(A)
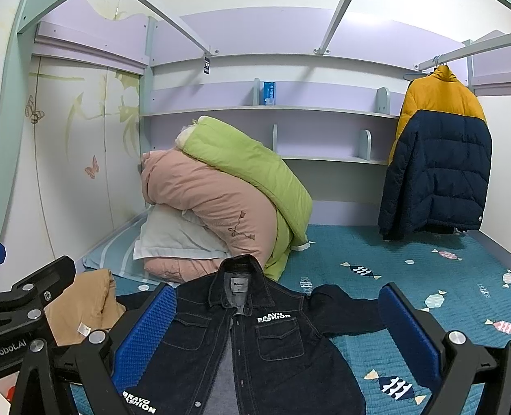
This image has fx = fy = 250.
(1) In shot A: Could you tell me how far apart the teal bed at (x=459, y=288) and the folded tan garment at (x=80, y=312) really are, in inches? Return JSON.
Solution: {"estimate_in": 49.4}
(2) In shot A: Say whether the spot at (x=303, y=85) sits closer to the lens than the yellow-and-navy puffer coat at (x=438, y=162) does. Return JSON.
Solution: {"estimate": false}
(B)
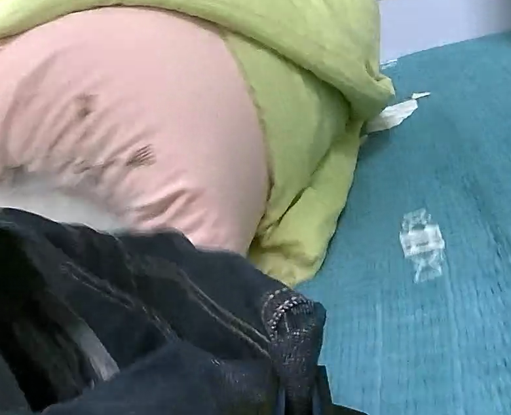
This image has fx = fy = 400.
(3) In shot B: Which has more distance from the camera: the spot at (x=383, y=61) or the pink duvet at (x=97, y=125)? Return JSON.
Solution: {"estimate": "spot at (x=383, y=61)"}
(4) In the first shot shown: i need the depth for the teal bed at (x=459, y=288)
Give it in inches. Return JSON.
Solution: {"estimate_in": 28.3}
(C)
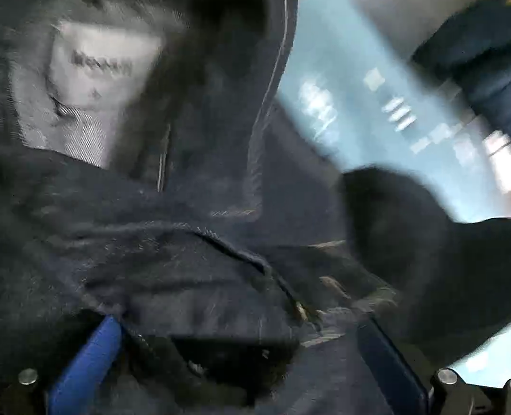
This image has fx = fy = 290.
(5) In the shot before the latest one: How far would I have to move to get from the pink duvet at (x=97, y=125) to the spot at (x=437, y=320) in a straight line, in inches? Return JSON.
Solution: {"estimate_in": 13.2}
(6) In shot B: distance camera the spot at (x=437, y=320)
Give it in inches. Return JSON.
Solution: {"estimate_in": 12.0}
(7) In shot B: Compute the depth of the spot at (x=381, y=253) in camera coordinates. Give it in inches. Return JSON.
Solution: {"estimate_in": 15.5}
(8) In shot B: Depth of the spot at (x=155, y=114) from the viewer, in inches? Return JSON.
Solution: {"estimate_in": 13.2}
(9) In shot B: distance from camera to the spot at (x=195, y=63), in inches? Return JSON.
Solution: {"estimate_in": 13.6}
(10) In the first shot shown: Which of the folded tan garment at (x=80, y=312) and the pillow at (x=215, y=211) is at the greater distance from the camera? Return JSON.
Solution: {"estimate": "pillow"}
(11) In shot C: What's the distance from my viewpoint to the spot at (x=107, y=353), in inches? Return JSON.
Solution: {"estimate_in": 3.2}
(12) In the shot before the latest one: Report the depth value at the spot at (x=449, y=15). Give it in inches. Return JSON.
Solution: {"estimate_in": 26.7}
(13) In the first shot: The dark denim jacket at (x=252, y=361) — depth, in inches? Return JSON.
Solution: {"estimate_in": 21.1}
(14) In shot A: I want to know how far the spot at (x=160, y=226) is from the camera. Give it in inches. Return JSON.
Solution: {"estimate_in": 33.1}
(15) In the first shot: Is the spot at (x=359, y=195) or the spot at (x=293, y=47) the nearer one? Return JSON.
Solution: {"estimate": "spot at (x=293, y=47)"}
